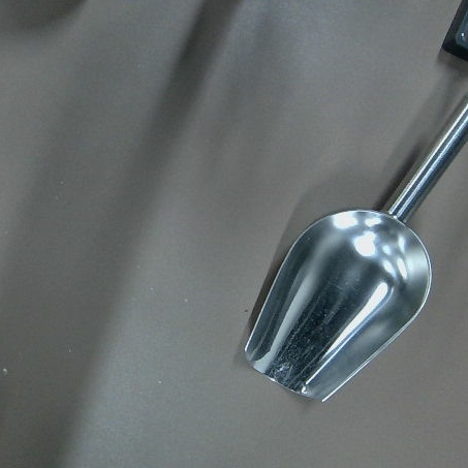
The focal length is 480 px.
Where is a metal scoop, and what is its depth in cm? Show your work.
Position in the image: (351, 284)
Edge pixels: (348, 211), (428, 291)
Size in the image = sqrt((428 - 348)^2 + (291 - 211)^2) = 113 px
Real size ≈ 7.6 cm
Depth = focal length * real size / size in the image = 480 * 7.6 / 113 = 32.3 cm
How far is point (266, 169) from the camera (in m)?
0.355
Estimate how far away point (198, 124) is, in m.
0.351
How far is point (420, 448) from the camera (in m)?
0.368
